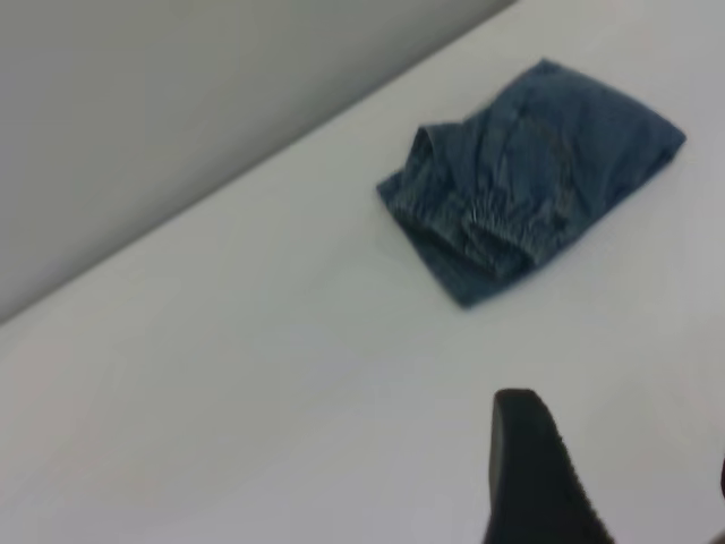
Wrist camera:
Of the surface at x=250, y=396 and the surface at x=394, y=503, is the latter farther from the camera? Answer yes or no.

no

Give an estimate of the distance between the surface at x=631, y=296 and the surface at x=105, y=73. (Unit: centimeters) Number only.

44.2

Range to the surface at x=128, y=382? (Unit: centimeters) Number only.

59.1

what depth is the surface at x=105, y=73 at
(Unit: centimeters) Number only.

56.2

